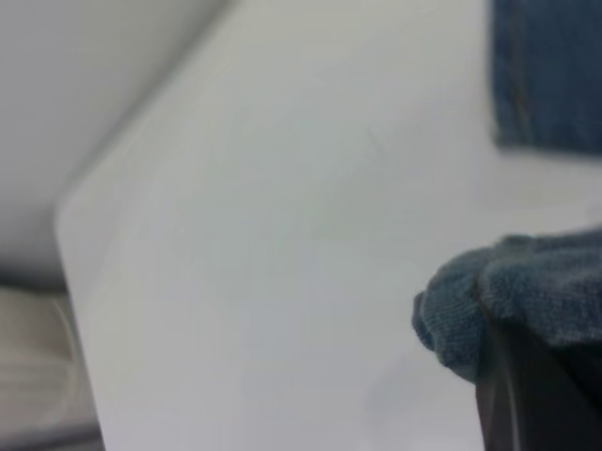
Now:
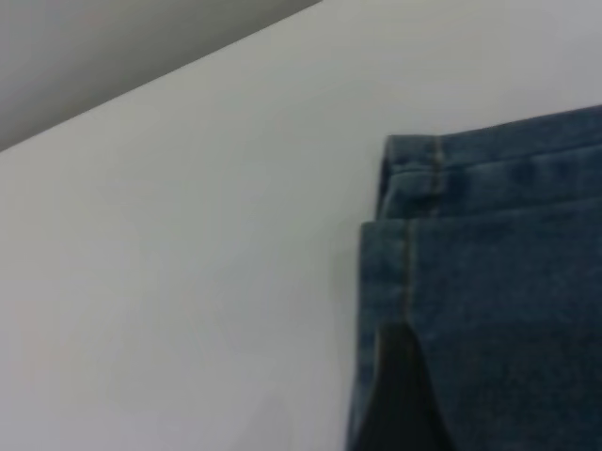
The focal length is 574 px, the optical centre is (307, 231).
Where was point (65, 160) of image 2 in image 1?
[316, 28]
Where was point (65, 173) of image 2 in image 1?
[319, 35]
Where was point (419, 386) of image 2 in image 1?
on the gripper
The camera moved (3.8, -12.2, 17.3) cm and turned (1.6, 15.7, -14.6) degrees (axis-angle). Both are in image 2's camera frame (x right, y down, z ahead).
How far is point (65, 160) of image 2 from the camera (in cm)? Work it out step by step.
Same point in image 1: (316, 28)
Lens distortion: small
With the camera's turn undone = (316, 28) rotated by (-1.6, -15.7, 14.6) degrees = (208, 30)
Shift in x = 208 - 65 = 143 px
Pixels from centre = 208 - 307 = -99 px
Depth = (focal length * move right - pixels from centre * move ahead) / shift = (574 * 3.8 - (-99) * 17.3) / 143 = (2181.2 - (-1712.7)) / 143 = 3893.9 / 143 = 27.2 cm
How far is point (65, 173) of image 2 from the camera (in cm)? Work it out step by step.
Same point in image 1: (319, 35)
Lens distortion: small
With the camera's turn undone = (319, 35) rotated by (-1.6, -15.7, 14.6) degrees = (210, 38)
Shift in x = 210 - 65 = 145 px
Pixels from centre = 210 - 307 = -97 px
Depth = (focal length * move right - pixels from centre * move ahead) / shift = (574 * 3.8 - (-97) * 17.3) / 145 = (2181.2 - (-1678.1)) / 145 = 3859.3 / 145 = 26.6 cm
